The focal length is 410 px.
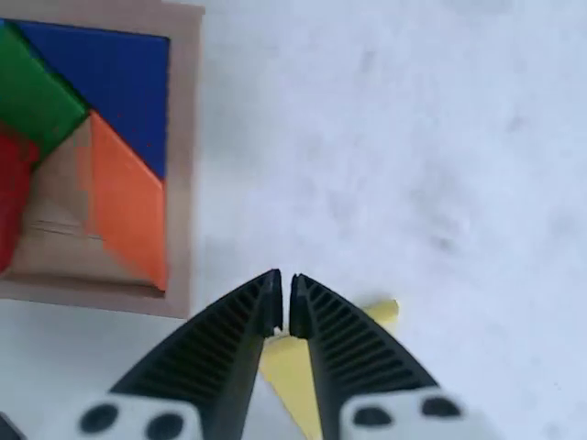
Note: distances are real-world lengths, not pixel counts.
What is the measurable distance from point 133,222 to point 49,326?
8.0 centimetres

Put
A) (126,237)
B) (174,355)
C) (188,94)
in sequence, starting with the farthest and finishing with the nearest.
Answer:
(126,237) > (188,94) > (174,355)

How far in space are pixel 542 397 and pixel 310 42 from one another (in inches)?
7.49

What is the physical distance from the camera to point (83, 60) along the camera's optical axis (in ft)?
0.422

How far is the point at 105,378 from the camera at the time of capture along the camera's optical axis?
204 millimetres

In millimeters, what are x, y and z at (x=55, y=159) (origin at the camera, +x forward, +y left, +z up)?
(144, 86, 21)

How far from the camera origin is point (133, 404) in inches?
2.94

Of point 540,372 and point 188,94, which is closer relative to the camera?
point 188,94

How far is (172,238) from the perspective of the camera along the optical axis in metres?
0.160

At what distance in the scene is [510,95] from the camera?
0.440 feet

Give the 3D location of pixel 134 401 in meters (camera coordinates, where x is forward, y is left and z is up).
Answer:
(0.075, 0.031, -0.033)

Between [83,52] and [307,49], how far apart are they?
0.069 metres

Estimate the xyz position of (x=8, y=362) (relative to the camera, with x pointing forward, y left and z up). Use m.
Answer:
(0.202, 0.145, -0.070)

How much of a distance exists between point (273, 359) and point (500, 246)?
10.9cm

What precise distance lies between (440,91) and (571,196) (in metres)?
0.063

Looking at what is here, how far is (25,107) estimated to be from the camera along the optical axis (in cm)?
13.5

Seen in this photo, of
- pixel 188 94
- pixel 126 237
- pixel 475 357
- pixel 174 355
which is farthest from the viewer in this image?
pixel 475 357

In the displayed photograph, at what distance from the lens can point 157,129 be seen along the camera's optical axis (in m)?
0.138

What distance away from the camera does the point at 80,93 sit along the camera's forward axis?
134 mm

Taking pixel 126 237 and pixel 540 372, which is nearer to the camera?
pixel 126 237

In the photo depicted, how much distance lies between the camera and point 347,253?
16.4 cm

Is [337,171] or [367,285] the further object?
[367,285]

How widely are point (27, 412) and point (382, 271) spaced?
20.4 cm
